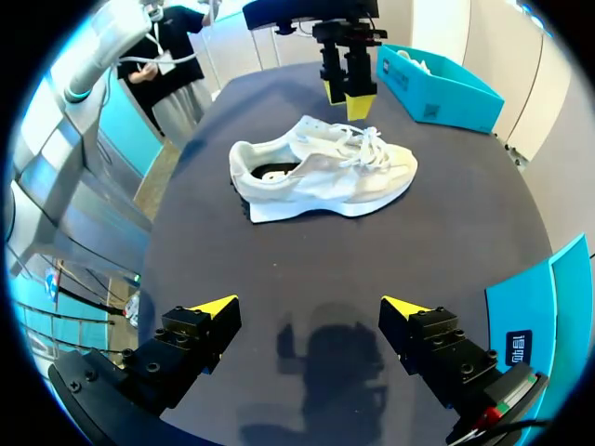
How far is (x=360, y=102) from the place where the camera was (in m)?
0.166

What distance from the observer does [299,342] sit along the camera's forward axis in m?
0.225

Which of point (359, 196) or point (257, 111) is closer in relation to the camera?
point (359, 196)

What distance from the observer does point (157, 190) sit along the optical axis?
61.72 inches

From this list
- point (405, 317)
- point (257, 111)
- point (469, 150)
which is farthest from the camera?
point (257, 111)

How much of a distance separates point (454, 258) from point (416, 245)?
0.236 feet

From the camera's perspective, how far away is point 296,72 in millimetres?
605

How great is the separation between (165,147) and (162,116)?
1707mm

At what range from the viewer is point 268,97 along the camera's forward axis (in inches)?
20.30

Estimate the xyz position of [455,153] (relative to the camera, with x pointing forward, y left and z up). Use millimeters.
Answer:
(332, -329, 171)

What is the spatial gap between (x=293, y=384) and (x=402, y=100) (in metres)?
0.672

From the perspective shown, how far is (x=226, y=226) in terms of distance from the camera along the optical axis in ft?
1.039

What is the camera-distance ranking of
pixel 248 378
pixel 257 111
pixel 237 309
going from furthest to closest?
1. pixel 257 111
2. pixel 248 378
3. pixel 237 309

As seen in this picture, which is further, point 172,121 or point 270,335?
point 172,121

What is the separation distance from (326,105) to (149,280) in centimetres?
59.3

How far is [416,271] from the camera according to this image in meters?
0.245

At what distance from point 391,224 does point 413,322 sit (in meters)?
0.225

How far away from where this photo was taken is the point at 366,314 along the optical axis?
23.2 cm

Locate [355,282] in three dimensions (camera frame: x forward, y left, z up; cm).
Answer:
(25.2, -6.1, -7.3)

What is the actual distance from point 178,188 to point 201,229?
0.538ft

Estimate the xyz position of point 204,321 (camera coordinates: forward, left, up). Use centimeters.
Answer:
(7.0, 4.6, -4.1)

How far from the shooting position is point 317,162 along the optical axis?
0.216 meters

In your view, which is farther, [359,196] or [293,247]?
[293,247]
